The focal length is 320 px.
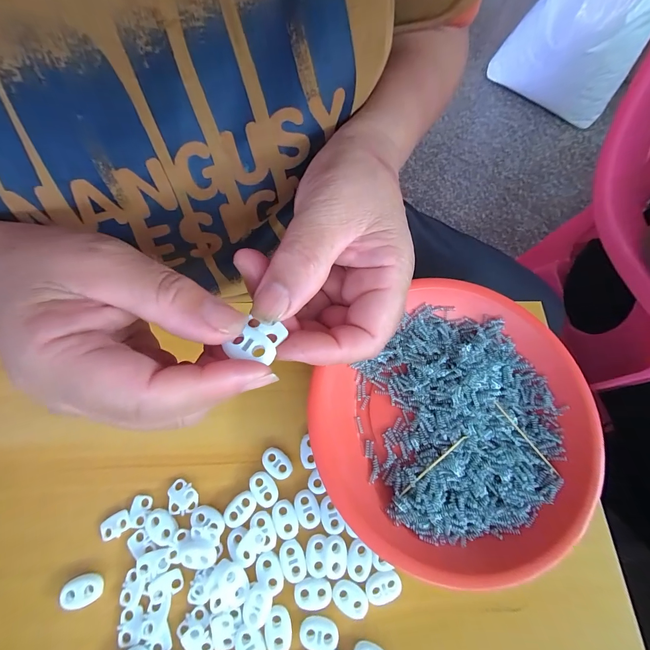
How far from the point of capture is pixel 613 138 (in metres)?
0.39

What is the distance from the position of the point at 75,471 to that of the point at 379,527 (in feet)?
0.66

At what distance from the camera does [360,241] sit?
0.457ft

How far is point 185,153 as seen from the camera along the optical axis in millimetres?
164

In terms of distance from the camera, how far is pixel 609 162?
394 mm

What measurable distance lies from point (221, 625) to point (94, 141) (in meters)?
0.26

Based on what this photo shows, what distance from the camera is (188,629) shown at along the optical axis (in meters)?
0.18

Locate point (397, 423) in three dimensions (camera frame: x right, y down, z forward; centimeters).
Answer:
(5.2, 7.2, 22.9)

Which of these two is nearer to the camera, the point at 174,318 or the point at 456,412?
the point at 174,318

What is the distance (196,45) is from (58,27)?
0.05 meters

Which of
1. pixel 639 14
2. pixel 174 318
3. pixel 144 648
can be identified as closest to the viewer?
pixel 174 318

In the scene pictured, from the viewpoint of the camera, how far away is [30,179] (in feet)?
0.48

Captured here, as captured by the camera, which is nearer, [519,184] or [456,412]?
[456,412]

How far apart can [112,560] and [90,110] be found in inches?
9.58

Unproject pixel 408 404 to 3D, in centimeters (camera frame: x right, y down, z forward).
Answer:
(6.1, 5.9, 23.1)

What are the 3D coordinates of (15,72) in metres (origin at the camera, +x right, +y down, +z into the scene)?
(-0.121, -0.098, 0.123)

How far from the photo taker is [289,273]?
127 millimetres

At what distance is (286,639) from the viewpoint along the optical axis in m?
0.18

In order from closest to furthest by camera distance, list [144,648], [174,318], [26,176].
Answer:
1. [174,318]
2. [26,176]
3. [144,648]

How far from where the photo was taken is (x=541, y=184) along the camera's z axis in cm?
106.9

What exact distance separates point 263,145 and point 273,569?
0.24 metres

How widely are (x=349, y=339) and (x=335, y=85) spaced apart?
12.8cm

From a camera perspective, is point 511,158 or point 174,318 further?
point 511,158
